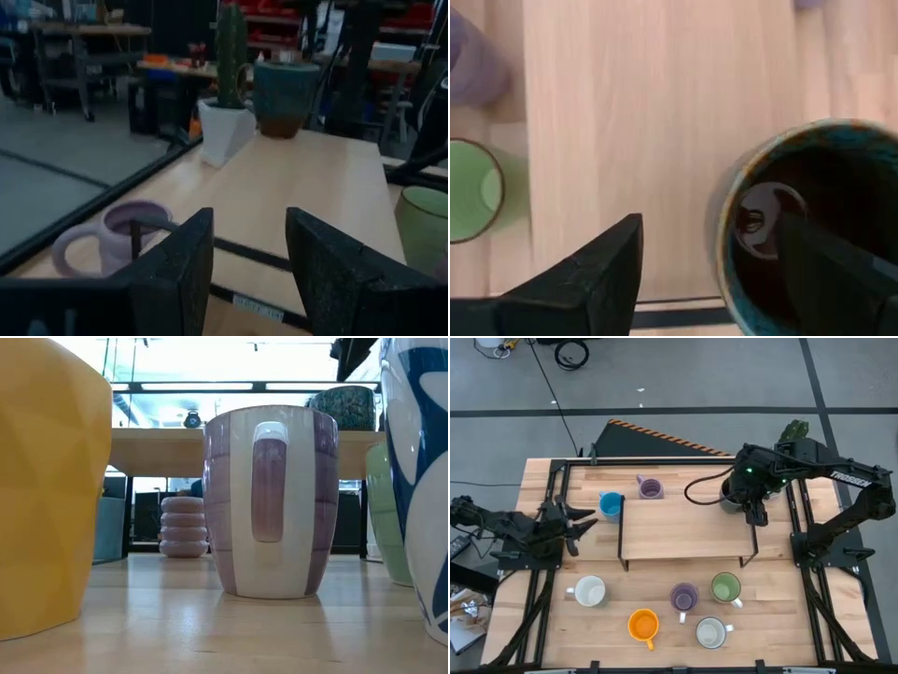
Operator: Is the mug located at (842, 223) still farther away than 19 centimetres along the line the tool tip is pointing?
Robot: Nope
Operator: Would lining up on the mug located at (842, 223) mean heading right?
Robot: Yep
